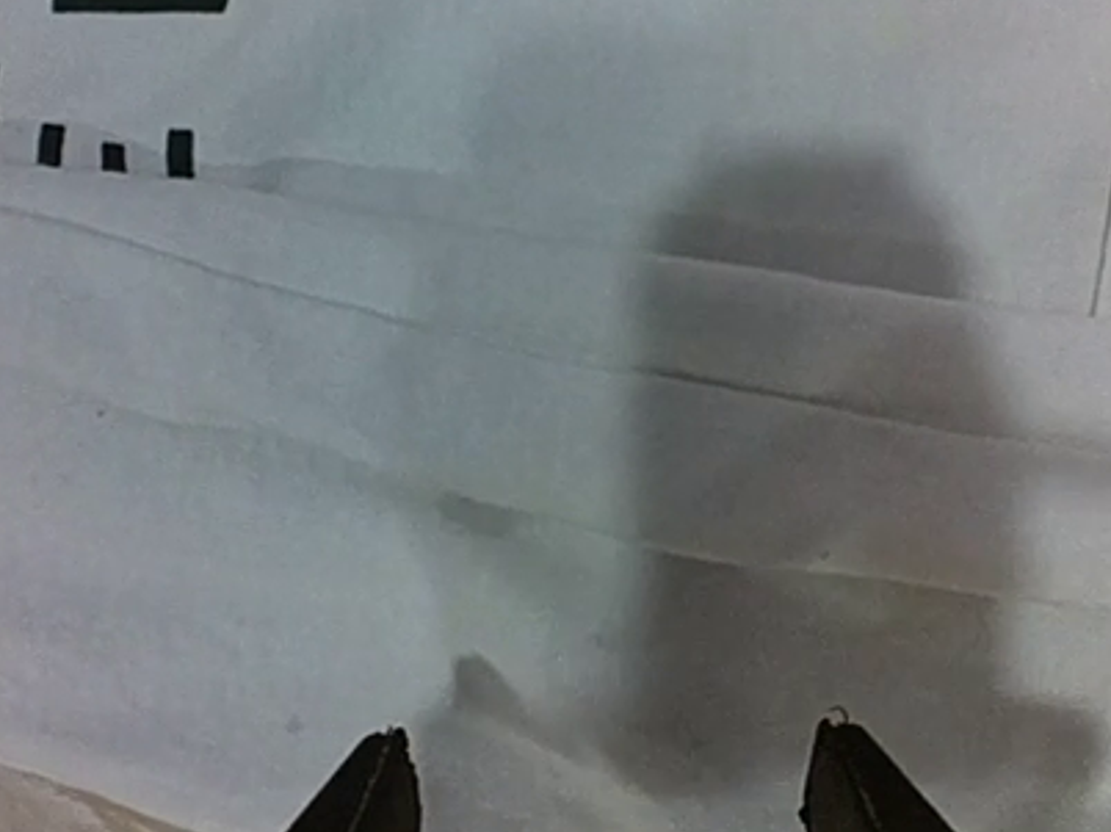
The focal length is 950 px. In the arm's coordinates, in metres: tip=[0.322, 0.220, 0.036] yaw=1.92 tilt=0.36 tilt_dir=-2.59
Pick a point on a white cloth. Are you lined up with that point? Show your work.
White cloth: pixel (813, 117)
Going straight down, the gripper lands at: (626, 674)
Offset right in the picture ≈ 0.024 m
Offset up in the picture ≈ 0.071 m
Picture right, in the arm's axes = (cos(yaw), sin(yaw)) = (cos(1.92), sin(1.92)) = (-0.342, 0.940)
Picture up, in the arm's axes = (-sin(yaw), cos(yaw)) = (-0.940, -0.342)
Move = offset right × picture right + offset up × picture up = 0.024 × (-0.342, 0.940) + 0.071 × (-0.940, -0.342) = (-0.075, -0.002) m
Target = tip + move = (0.322, 0.220) + (-0.075, -0.002) = (0.247, 0.218) m
Length of the move = √((-0.075)² + (-0.002)²) = 0.075 m
Lined up (within 0.02 m)? 0.075 ≥ 0.02, so no
